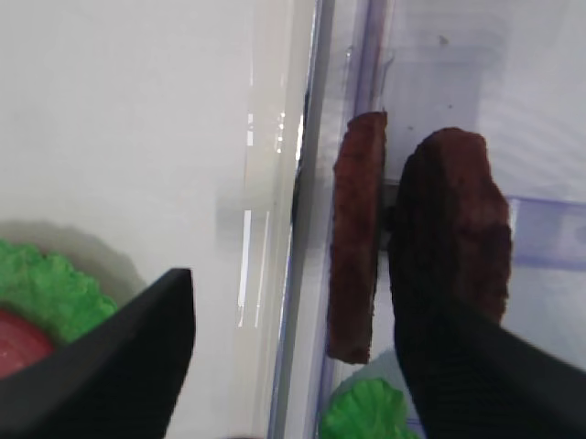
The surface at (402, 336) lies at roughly 116 millimeters from the camera.
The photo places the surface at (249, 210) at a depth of 221 millimeters.
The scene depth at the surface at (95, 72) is 206 millimeters.
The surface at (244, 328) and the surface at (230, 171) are 83 millimeters apart.
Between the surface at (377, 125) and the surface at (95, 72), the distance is 137 millimeters.
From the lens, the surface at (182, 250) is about 224 millimeters away.
